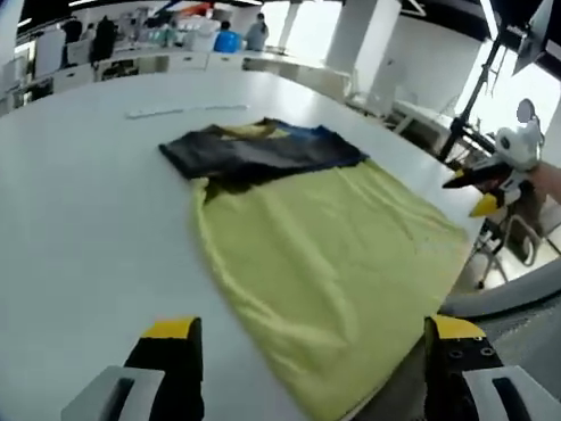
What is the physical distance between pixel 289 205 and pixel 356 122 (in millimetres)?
504

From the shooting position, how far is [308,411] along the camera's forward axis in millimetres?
123

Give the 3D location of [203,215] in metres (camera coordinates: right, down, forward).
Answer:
(-0.076, 0.005, 0.230)

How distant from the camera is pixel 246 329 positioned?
16.2cm

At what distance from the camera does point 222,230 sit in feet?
0.757

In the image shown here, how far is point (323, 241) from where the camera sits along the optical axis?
24.4 centimetres

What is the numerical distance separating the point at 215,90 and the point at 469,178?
0.686 metres

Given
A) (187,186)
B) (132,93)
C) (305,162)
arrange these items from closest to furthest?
(187,186)
(305,162)
(132,93)

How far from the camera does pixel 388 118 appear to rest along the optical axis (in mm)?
2309

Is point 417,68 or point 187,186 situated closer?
point 187,186

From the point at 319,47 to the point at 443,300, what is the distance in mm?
5582

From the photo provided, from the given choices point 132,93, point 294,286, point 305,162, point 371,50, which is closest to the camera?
point 294,286

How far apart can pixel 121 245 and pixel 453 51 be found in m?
5.004

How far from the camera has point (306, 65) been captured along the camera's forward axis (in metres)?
2.739

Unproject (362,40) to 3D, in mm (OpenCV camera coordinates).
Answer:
(1255, -2876, 3140)

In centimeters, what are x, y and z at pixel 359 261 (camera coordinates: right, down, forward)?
(7.9, 5.2, 23.4)

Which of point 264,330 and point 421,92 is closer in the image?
point 264,330

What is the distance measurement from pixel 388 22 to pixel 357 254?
477.2 centimetres

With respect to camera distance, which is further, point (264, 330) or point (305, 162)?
point (305, 162)

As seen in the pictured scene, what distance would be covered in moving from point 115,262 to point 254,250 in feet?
0.433

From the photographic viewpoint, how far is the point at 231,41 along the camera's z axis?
81.76 inches

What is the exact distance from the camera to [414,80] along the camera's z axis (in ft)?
11.658

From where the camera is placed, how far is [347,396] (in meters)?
0.132
